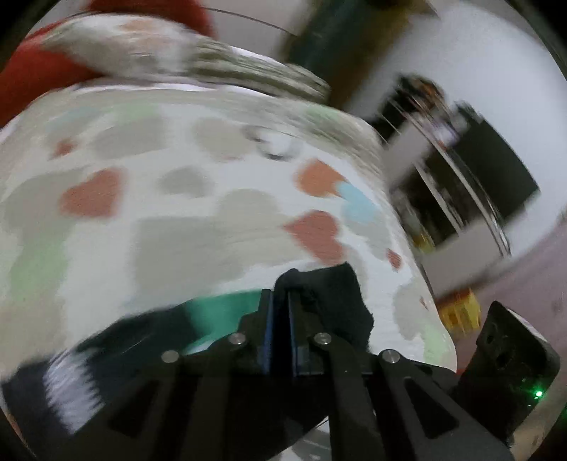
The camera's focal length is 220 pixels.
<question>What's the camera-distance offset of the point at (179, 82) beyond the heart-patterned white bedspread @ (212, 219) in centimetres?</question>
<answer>15.3</answer>
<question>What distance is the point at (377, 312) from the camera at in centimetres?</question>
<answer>27.9</answer>
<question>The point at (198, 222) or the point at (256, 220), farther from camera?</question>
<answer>point at (256, 220)</answer>
